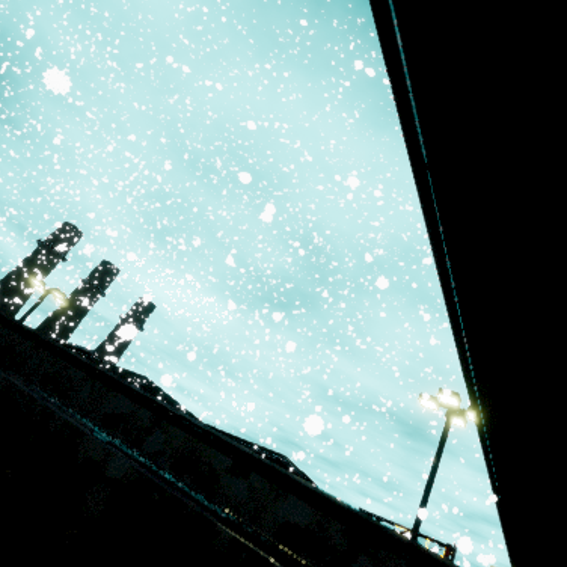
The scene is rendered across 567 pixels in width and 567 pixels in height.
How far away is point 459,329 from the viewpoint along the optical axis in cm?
375

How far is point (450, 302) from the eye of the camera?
3.50 metres

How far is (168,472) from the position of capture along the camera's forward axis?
0.98 metres

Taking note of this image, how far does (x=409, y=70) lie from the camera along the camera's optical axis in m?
2.09

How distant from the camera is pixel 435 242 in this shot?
303cm

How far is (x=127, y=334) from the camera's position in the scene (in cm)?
423

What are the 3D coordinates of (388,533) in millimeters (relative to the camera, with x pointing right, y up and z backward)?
(154, -355, -703)

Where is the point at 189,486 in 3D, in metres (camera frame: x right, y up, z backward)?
(-0.16, -0.36, -0.94)

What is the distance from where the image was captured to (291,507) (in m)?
0.84

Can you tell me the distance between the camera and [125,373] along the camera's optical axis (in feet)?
240

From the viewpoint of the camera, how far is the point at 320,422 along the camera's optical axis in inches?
139
